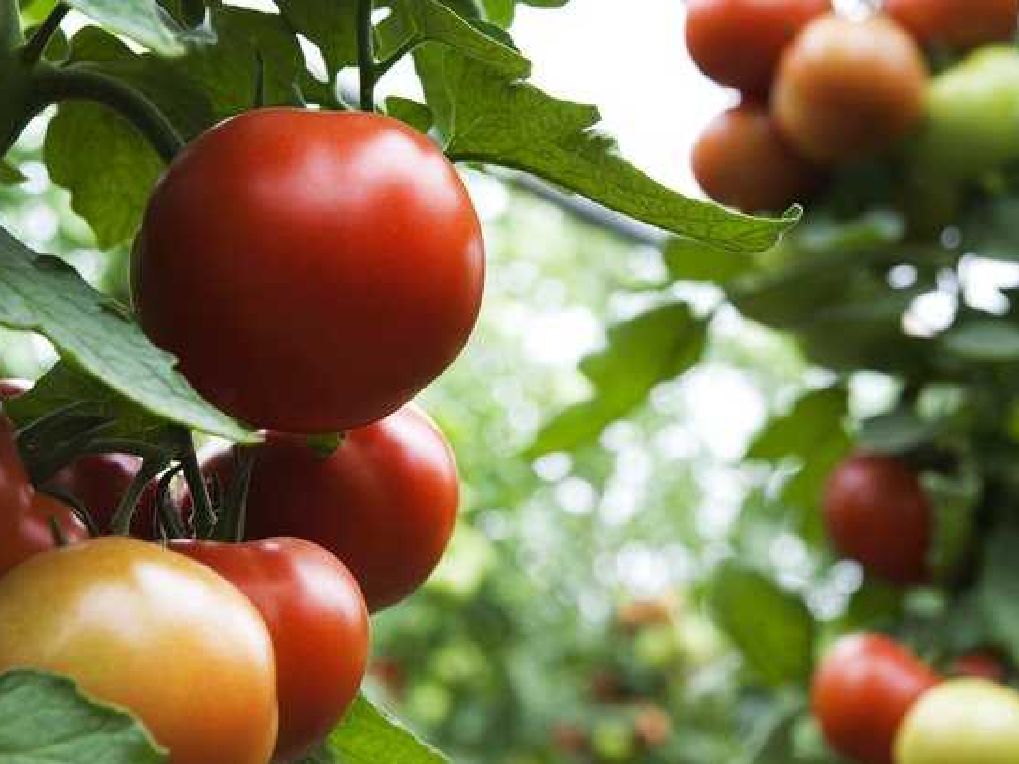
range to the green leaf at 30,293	0.41 metres
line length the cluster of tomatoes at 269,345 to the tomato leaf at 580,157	0.08 metres
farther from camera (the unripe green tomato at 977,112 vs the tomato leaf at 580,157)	the unripe green tomato
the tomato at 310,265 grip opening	0.07 metres
